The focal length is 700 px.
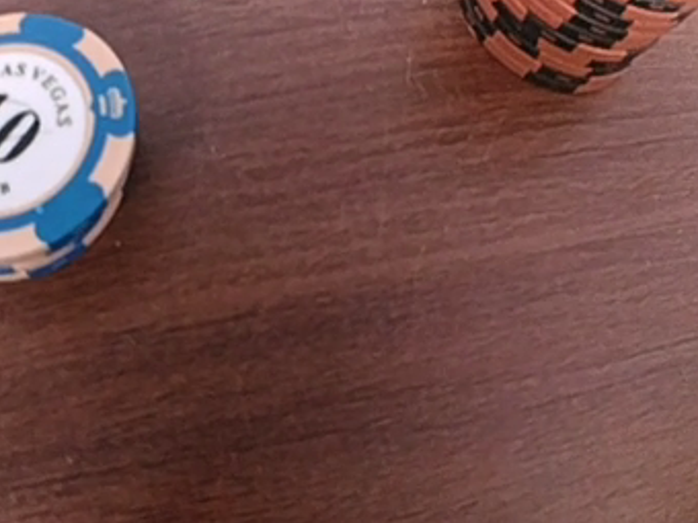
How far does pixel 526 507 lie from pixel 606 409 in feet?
0.07

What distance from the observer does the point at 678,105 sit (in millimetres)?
134

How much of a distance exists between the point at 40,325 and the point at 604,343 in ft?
0.31

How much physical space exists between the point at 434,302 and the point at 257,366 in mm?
30

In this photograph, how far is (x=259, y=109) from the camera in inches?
4.57

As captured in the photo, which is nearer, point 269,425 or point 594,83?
point 269,425

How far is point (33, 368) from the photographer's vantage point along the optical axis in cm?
9.9

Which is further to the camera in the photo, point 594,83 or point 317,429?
point 594,83

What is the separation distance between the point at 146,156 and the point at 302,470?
0.06 m

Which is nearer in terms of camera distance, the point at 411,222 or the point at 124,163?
the point at 124,163

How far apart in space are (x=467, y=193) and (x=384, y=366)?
0.109 ft

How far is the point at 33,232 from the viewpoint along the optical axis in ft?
0.29

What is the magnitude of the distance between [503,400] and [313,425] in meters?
0.03

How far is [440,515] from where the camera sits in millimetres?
105

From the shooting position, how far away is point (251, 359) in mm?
105

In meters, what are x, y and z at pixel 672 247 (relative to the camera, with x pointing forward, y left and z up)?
(0.125, -0.063, 0.003)

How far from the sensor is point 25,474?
9.4 centimetres

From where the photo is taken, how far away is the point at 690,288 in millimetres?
124

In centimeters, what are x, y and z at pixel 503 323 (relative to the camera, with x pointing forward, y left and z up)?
(11.5, -2.6, -1.0)

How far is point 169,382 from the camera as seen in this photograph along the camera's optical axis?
0.10 m

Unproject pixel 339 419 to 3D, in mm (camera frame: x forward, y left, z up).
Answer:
(106, 1, -24)
